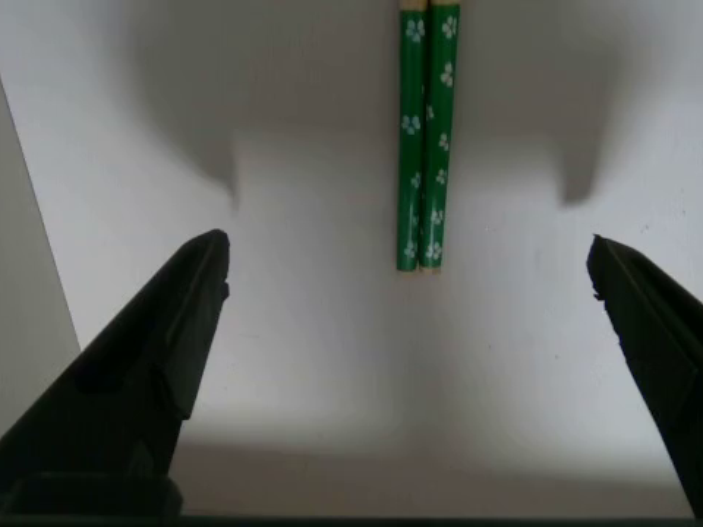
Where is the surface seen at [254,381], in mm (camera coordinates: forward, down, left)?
(196, 48, 40)

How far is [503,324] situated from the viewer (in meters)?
0.173

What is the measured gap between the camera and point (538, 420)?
0.197 m

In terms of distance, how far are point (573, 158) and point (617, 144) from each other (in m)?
0.013

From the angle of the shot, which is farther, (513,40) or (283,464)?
(283,464)

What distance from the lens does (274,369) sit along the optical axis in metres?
0.193

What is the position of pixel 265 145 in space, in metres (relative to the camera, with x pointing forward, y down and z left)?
(0.147, -0.036, 0.026)

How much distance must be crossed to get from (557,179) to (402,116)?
5.2 cm

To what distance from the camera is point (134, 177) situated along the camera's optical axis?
15.5 centimetres

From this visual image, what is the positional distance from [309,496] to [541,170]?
0.189 meters

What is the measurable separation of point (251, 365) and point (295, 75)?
4.40 inches

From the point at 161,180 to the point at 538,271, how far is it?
0.420 feet

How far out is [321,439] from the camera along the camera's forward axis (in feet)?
0.700

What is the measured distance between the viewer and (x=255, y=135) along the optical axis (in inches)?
5.72

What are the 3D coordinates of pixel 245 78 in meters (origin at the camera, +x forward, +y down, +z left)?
(0.137, -0.053, 0.030)

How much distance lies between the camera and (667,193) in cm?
14.3

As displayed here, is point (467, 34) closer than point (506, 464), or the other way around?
point (467, 34)

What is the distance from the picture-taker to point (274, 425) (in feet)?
0.688

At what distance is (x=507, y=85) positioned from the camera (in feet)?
0.434

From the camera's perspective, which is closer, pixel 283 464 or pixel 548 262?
pixel 548 262

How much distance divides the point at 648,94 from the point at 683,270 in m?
0.064
